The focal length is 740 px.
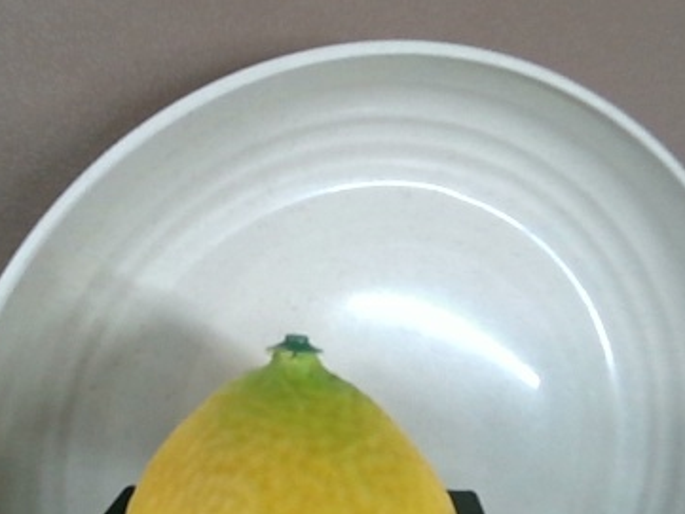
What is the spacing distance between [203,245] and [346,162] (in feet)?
0.12

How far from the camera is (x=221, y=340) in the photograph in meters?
0.16

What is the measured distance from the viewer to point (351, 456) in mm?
124

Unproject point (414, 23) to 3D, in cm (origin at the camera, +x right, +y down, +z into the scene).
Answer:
(1.8, -5.8, 18.3)

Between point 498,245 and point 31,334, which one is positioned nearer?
point 31,334

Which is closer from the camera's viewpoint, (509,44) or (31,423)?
(31,423)

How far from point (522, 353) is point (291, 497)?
0.09 meters

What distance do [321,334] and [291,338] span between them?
1.7 centimetres

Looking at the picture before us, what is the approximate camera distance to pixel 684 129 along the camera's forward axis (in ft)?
0.67

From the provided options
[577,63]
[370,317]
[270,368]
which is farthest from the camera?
[577,63]

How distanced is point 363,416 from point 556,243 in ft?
0.24

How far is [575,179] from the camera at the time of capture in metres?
0.17

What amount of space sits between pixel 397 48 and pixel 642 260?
83 mm

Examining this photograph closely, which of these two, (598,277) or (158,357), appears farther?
(598,277)

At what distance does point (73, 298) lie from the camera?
0.15 meters

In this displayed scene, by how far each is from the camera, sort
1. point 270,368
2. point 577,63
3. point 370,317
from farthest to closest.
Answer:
point 577,63
point 370,317
point 270,368

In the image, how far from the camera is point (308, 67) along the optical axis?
14.8 cm

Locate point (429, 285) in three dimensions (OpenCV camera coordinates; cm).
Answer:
(2.1, 0.7, 17.3)

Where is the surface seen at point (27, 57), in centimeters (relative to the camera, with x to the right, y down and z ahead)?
(-6.9, -4.3, 16.0)

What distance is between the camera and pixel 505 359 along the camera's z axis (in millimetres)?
180

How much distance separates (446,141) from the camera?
167 mm

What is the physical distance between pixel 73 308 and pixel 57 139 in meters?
0.04

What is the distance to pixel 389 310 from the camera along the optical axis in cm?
17.1
